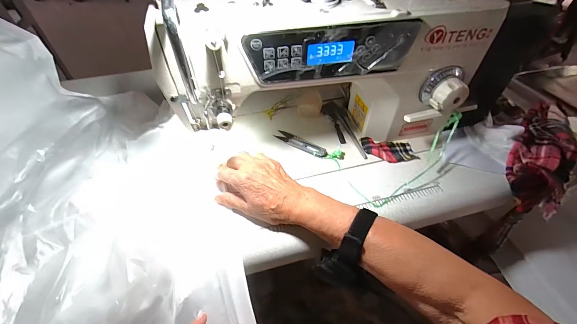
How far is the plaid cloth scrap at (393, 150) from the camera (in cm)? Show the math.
Edges: (363, 149), (419, 157)
Actual size ≈ 9.4 cm
Apparent size = √((419 − 363)² + (157 − 149)²) = 57 px
Focal length ≈ 270 px
Depth = focal length × actual size ÷ apparent size = 270 × 9.4 ÷ 57 = 44.5 cm
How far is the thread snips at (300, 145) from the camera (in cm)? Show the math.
Edges: (278, 132), (327, 154)
Actual size ≈ 9.2 cm
Apparent size = √((327 − 278)² + (154 − 132)²) = 54 px
Depth = focal length × actual size ÷ apparent size = 270 × 9.2 ÷ 54 = 46.0 cm
